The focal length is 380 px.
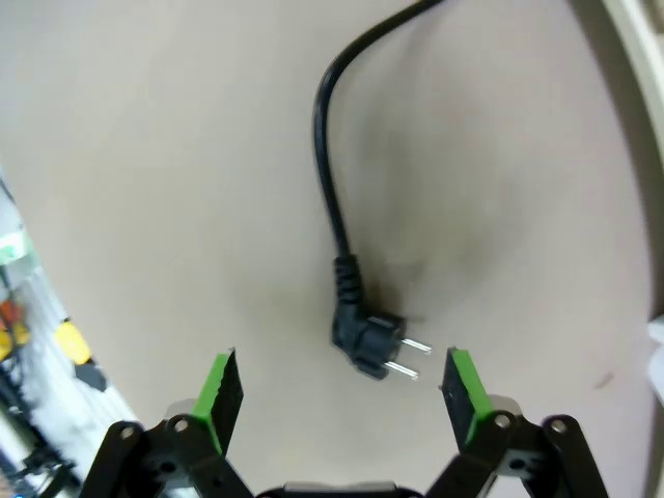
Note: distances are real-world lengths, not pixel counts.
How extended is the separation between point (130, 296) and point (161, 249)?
48 millimetres

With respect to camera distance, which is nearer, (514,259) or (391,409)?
(514,259)

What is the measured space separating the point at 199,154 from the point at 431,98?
0.422 feet

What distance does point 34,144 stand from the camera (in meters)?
0.209

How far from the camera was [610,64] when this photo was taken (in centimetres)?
15.0

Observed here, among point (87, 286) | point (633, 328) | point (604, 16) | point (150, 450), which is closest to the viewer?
point (150, 450)

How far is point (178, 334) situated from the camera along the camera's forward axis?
0.237 meters

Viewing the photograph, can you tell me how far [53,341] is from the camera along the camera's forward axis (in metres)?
0.460

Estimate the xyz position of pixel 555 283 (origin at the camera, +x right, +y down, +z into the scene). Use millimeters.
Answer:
(131, 16, 195)

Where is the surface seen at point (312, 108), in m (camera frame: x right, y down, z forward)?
(-0.010, -0.076, 0.184)

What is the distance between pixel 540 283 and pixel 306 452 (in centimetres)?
20.2

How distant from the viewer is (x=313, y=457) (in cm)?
25.9

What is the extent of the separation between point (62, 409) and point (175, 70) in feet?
2.067

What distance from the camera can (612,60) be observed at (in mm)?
148

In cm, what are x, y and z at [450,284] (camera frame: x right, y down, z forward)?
(6.6, 1.5, 20.4)

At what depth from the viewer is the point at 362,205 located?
7.74 inches

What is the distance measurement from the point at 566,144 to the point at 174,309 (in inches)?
10.09

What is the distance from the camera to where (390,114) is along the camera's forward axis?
180 mm

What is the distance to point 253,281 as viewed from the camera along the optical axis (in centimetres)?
21.8

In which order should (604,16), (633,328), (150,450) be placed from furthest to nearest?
1. (633,328)
2. (604,16)
3. (150,450)

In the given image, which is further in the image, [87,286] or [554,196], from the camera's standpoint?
[87,286]

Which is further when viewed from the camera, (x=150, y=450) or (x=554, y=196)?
(x=554, y=196)

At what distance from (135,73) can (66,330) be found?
0.377 metres
